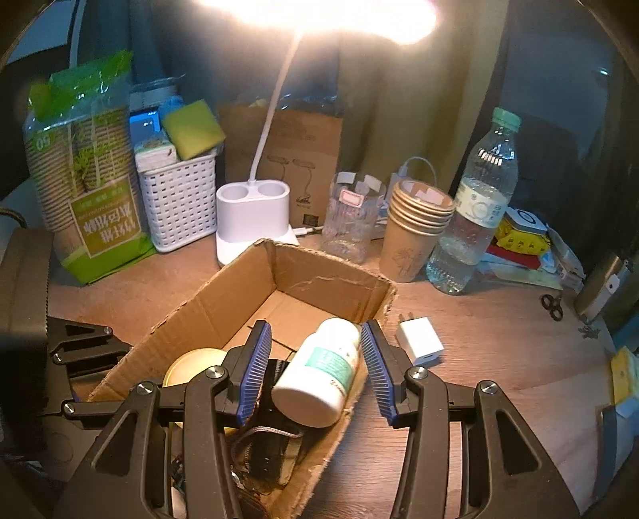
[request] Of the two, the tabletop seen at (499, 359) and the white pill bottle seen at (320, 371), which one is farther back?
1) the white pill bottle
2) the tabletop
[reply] 2)
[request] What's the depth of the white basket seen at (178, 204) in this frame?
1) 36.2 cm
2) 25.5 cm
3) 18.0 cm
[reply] 2)
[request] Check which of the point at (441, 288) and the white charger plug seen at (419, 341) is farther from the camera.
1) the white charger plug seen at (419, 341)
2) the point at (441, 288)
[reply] 2)
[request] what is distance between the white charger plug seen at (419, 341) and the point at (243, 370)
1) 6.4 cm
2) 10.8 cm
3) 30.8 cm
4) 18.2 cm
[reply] 4)
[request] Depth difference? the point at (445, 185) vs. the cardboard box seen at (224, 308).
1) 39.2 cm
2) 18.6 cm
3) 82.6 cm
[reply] 2)
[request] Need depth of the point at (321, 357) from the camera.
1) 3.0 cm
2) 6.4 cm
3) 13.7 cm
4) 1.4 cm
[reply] 3)
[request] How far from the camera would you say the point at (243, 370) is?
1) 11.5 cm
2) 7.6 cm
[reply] 2)
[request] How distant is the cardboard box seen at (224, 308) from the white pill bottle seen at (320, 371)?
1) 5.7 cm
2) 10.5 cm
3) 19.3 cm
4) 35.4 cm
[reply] 2)
